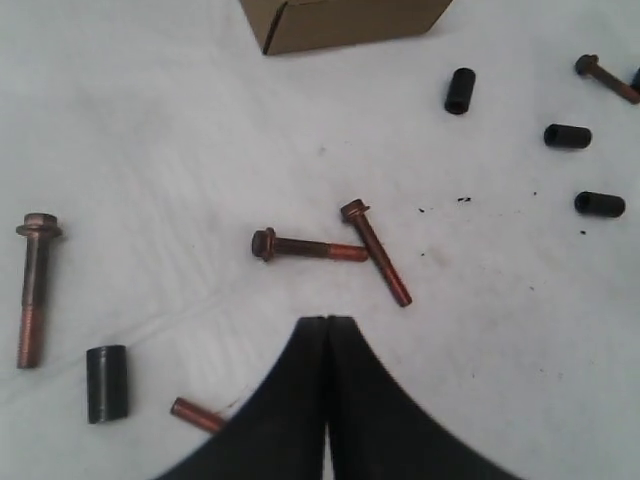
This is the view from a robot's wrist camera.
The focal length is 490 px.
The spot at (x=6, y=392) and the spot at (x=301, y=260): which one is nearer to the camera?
The spot at (x=6, y=392)
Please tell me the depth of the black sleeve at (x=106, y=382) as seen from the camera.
~229 mm
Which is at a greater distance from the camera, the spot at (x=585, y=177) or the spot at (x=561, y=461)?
The spot at (x=585, y=177)
